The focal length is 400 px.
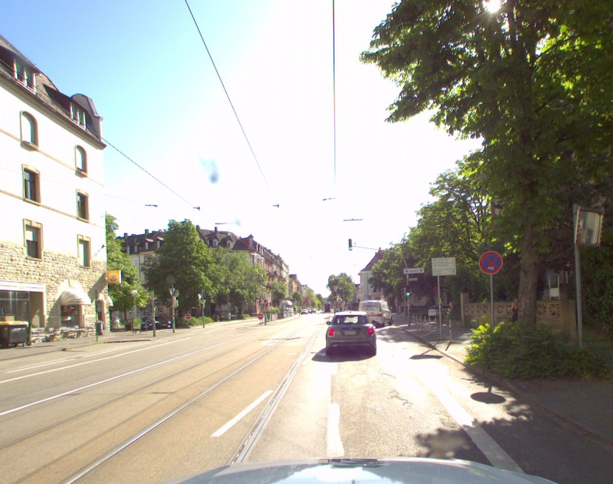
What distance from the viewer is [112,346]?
22309 millimetres

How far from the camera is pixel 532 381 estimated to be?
269 inches

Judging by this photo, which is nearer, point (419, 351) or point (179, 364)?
point (179, 364)

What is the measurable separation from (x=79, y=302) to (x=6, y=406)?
2341 centimetres

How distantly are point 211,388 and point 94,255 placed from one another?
28929 mm

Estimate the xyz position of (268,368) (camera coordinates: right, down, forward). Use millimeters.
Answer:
(-908, 3137, 9705)

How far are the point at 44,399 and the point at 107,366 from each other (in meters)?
5.25

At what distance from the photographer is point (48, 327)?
26.5 m

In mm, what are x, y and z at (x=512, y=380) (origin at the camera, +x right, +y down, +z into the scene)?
(4016, 2632, 7063)

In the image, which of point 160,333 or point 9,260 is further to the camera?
point 160,333

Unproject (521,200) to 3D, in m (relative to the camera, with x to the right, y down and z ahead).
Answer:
(4.80, -0.90, 8.64)

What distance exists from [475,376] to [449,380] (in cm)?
80

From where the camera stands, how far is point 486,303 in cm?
1933

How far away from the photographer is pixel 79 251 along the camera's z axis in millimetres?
31386

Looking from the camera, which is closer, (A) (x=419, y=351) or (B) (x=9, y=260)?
(A) (x=419, y=351)

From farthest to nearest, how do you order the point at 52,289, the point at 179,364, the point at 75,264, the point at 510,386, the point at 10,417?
the point at 75,264, the point at 52,289, the point at 179,364, the point at 510,386, the point at 10,417

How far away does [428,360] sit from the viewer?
34.9ft

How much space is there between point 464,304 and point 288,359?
15077 mm

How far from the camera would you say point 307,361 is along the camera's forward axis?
10.8 metres

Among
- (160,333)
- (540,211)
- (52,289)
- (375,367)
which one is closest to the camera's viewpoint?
(540,211)

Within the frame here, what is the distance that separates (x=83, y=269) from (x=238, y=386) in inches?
1092

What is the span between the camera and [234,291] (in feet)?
225

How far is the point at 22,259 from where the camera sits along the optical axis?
2545 centimetres
